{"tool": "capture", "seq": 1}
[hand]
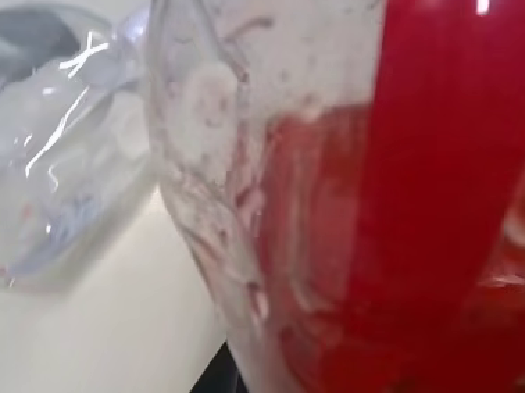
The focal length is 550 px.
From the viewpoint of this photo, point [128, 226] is 19.0 cm away.
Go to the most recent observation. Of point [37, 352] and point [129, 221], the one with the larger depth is point [129, 221].
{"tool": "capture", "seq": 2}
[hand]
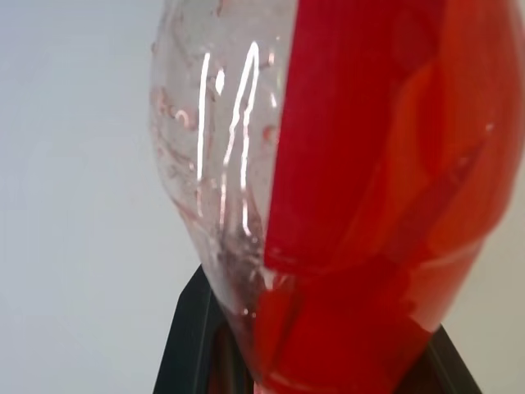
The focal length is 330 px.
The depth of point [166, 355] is 5.9 cm.
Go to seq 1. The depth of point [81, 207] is 19.6 cm.
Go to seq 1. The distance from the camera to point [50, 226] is 19.3 cm.
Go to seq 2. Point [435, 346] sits 6.7 cm from the camera.
